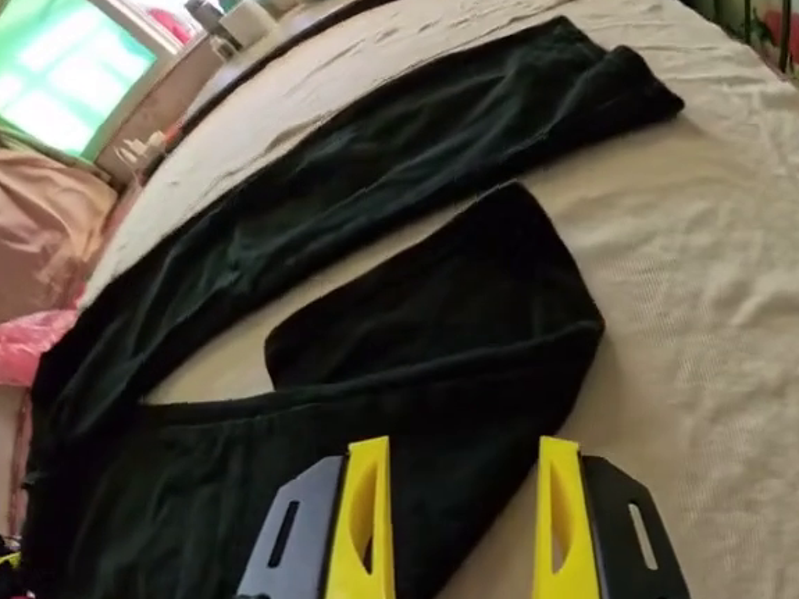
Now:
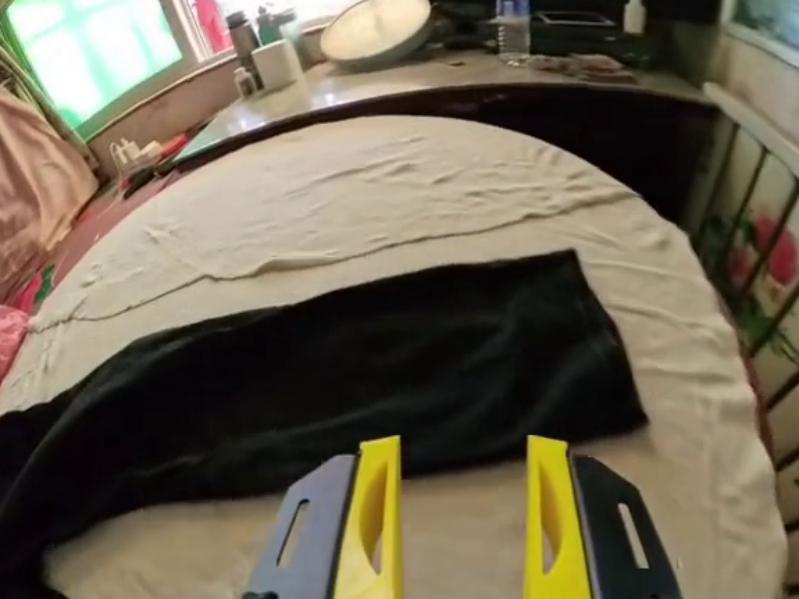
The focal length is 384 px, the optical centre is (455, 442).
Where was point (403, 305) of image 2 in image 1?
[405, 95]
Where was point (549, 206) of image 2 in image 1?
[533, 8]
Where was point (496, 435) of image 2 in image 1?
[521, 143]
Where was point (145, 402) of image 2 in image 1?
[180, 276]
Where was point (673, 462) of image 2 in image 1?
[728, 139]
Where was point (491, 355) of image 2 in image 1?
[499, 95]
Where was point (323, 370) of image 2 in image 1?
[337, 168]
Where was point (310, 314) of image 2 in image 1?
[319, 137]
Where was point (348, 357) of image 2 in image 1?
[360, 149]
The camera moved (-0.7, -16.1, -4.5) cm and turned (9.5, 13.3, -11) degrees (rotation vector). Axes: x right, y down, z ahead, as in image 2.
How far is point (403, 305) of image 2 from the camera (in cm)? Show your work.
Same point in image 1: (405, 95)
Lens distortion: too large to triangulate
Estimated depth ≈ 37.3 cm
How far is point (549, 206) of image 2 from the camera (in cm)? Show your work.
Same point in image 1: (533, 8)
Lens distortion: too large to triangulate
Estimated depth ≈ 45.3 cm
